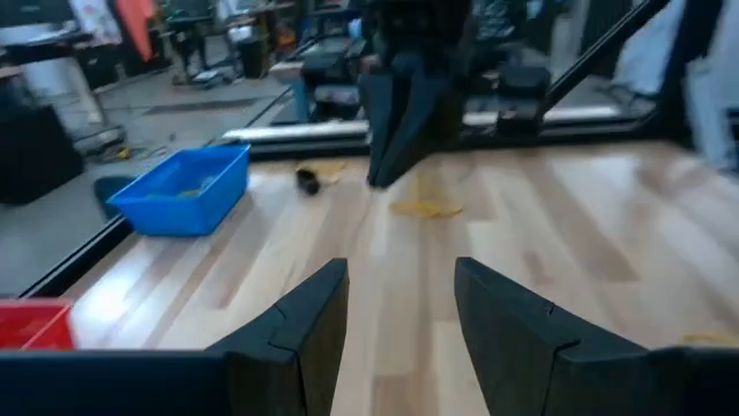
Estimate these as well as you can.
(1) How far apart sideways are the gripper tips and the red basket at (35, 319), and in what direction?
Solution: Left: 10.1 in.
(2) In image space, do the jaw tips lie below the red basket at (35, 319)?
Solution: No.
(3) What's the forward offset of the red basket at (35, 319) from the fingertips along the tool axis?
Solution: 5.1 in.
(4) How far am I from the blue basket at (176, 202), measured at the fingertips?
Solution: 14.5 in.
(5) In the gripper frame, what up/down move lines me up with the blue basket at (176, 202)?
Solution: Down: 2.9 in.
